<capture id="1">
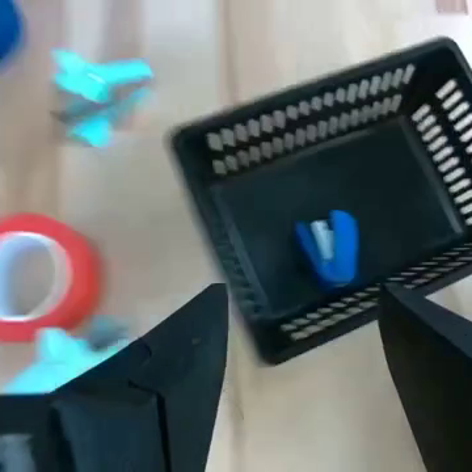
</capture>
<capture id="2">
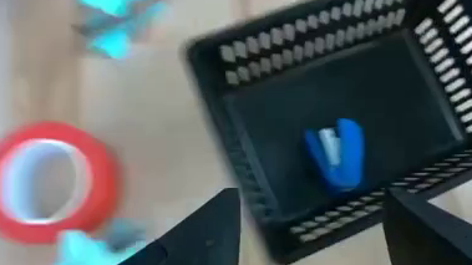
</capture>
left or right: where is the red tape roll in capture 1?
Left
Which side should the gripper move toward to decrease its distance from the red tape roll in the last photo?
Left
